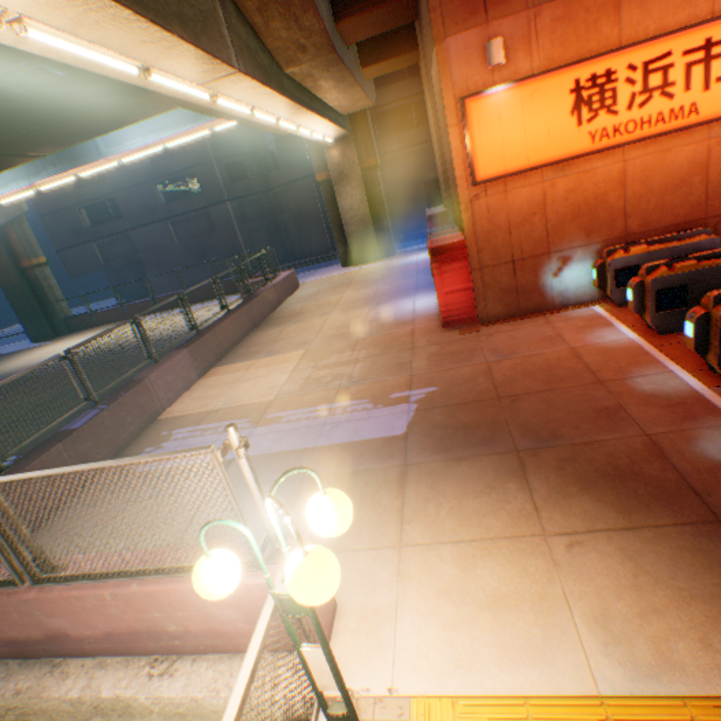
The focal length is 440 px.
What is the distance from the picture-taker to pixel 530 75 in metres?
8.64

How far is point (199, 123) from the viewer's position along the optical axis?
18.0 metres

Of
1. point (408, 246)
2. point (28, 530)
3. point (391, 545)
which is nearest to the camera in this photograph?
point (28, 530)

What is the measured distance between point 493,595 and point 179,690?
2.88 m

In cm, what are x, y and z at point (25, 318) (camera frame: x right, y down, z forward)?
(-2165, -272, 2779)

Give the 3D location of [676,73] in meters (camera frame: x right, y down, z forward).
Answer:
(5.72, -5.20, 8.20)

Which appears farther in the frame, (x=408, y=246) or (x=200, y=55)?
(x=408, y=246)

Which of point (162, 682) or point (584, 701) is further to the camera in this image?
point (162, 682)

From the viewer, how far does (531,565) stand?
4129 millimetres

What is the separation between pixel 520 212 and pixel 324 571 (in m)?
9.29

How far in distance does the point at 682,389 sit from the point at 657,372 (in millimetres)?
581

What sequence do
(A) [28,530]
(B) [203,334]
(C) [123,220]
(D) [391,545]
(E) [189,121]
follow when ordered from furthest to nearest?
(C) [123,220], (E) [189,121], (B) [203,334], (D) [391,545], (A) [28,530]

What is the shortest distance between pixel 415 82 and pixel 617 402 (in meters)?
30.6

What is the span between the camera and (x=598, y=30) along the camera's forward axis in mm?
8254

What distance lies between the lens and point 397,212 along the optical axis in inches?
1321

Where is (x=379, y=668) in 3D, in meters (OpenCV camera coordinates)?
(0.15, 2.54, 3.57)

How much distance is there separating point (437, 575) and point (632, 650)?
1.63 m

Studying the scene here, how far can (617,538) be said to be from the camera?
419 cm

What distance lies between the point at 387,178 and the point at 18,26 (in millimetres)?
30184

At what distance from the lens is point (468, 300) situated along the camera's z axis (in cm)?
1060

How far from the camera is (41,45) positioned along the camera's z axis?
539 centimetres

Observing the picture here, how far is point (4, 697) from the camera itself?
161 inches

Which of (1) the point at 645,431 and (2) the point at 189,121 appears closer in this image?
(1) the point at 645,431
